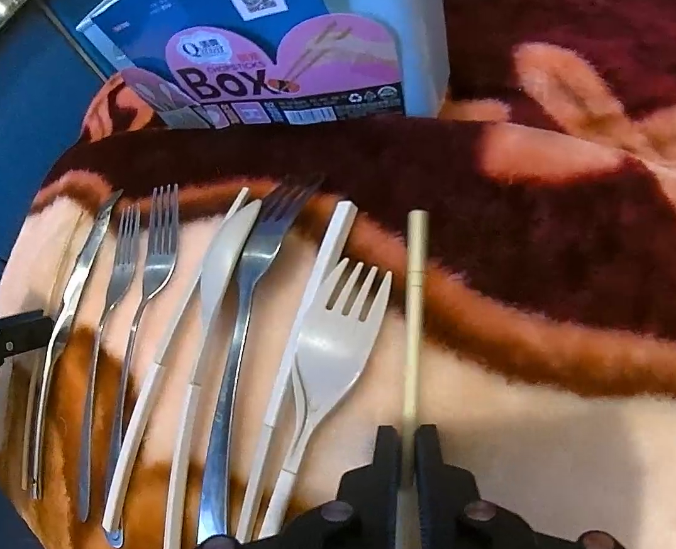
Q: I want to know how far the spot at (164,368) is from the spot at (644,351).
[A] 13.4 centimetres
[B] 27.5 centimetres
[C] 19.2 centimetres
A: C
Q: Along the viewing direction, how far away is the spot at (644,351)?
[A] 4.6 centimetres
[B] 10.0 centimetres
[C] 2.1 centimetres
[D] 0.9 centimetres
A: B
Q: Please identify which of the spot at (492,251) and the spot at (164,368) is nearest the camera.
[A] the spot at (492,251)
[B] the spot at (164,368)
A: A
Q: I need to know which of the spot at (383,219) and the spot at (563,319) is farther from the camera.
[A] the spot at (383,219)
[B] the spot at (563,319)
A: A
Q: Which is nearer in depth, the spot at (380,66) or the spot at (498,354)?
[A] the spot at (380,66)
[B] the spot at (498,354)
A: B
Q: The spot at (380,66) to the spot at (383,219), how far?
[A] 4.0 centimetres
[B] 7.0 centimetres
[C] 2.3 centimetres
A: B
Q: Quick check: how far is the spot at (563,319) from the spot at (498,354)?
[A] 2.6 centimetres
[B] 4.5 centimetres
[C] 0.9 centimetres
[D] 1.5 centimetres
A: A
